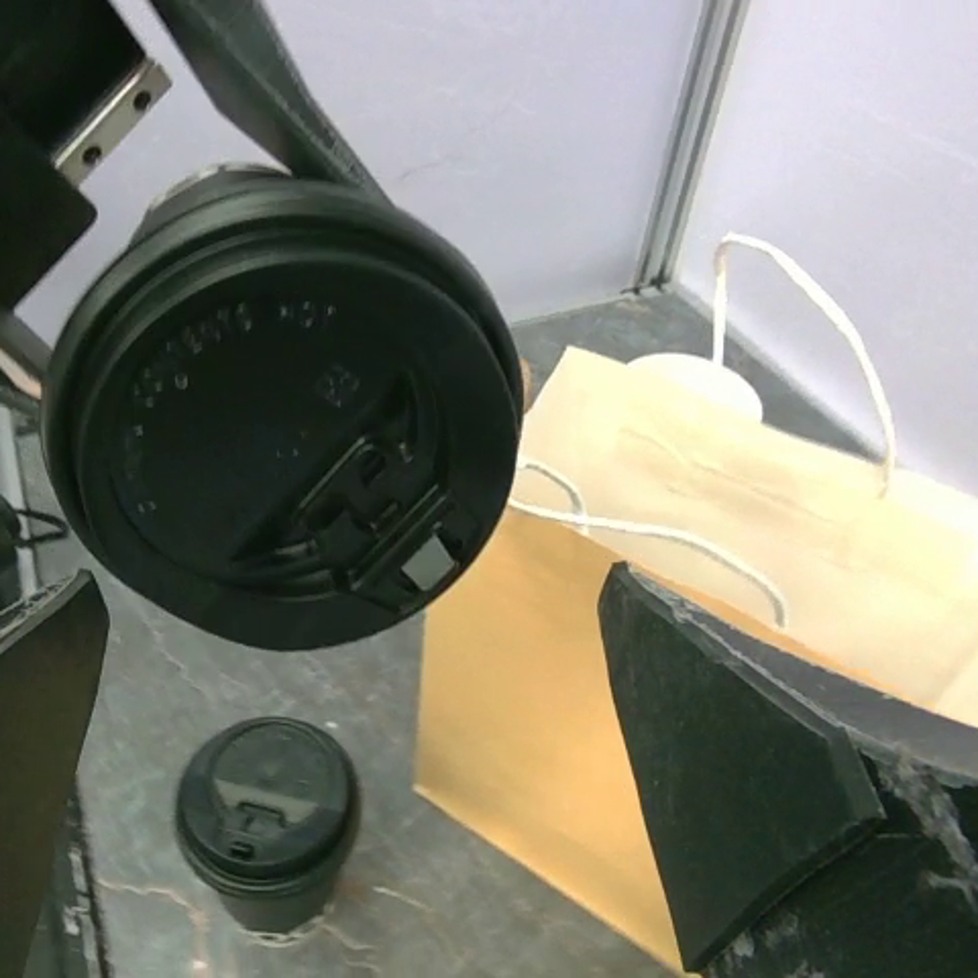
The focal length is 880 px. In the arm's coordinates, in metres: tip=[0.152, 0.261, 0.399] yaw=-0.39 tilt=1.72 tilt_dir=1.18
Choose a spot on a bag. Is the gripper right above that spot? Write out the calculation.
Bag: at (877, 571)
Spot straight below the gripper: below the image
Error right in the image ≈ 0.229 m
Error up in the image ≈ 0.162 m
Image right, in the arm's axes = (cos(yaw), sin(yaw)) = (cos(-0.39), sin(-0.39)) = (0.925, -0.380)
Image up, in the arm's axes = (-sin(yaw), cos(yaw)) = (0.380, 0.925)
Move = error right × image right + error up × image up = 0.229 × (0.925, -0.380) + 0.162 × (0.380, 0.925) = (0.273, 0.063) m
New position = tip + move = (0.152, 0.261) + (0.273, 0.063) = (0.425, 0.324) m
Distance to move = √(0.273² + 0.063²) = 0.280 m
Lined up (within 0.02 m)? 0.280 ≥ 0.02, so no
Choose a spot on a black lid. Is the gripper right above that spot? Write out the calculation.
Black lid: at (265, 785)
Spot straight below the gripper: below the image
Error right in the image ≈ -0.042 m
Error up in the image ≈ 0.116 m
Image right, in the arm's axes = (cos(yaw), sin(yaw)) = (cos(-0.39), sin(-0.39)) = (0.925, -0.380)
Image up, in the arm's axes = (-sin(yaw), cos(yaw)) = (0.380, 0.925)
Move = error right × image right + error up × image up = -0.042 × (0.925, -0.380) + 0.116 × (0.380, 0.925) = (0.005, 0.123) m
New position = tip + move = (0.152, 0.261) + (0.005, 0.123) = (0.157, 0.384) m
Distance to move = √(0.005² + 0.123²) = 0.123 m
Lined up (within 0.02 m)? 0.123 ≥ 0.02, so no
